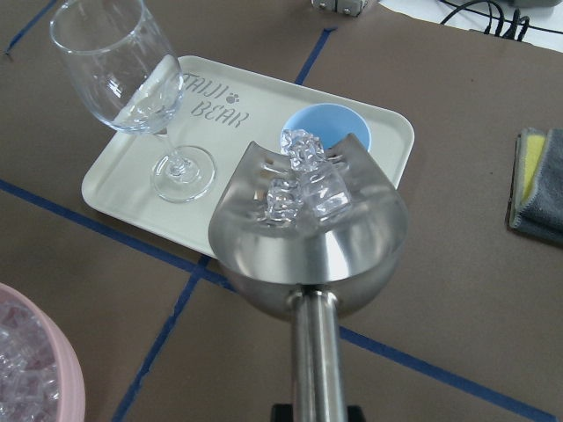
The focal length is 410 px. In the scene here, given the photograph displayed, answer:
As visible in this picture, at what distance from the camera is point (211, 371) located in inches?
13.75

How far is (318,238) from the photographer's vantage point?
6.81 inches

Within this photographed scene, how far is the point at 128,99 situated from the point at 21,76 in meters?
0.340

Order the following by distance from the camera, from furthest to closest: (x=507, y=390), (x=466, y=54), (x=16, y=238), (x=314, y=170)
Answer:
1. (x=466, y=54)
2. (x=16, y=238)
3. (x=507, y=390)
4. (x=314, y=170)

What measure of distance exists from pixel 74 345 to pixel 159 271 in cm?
9.7

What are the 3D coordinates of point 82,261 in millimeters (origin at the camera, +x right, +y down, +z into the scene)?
(-199, 52, 403)

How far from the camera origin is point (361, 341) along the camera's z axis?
1.154ft

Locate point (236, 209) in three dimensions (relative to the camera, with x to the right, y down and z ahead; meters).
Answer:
(-0.022, 0.000, 0.195)

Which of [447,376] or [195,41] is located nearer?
[447,376]

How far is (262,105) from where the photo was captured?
47.2 centimetres

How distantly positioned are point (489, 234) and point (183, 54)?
414mm

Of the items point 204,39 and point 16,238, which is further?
point 204,39

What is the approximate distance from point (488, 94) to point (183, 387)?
436 millimetres

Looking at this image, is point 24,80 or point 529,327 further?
point 24,80

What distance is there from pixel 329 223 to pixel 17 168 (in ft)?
1.417

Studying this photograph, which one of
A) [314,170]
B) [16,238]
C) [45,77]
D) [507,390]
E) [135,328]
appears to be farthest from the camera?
[45,77]

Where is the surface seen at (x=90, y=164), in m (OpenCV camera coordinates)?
(-0.215, -0.050, 0.455)

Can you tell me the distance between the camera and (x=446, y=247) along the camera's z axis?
1.252 ft

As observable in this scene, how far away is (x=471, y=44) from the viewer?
1.606 ft

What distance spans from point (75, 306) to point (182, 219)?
0.128 meters

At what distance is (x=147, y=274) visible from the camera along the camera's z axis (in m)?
0.392

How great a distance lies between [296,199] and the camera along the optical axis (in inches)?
7.55

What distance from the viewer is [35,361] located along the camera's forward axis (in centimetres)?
29.7
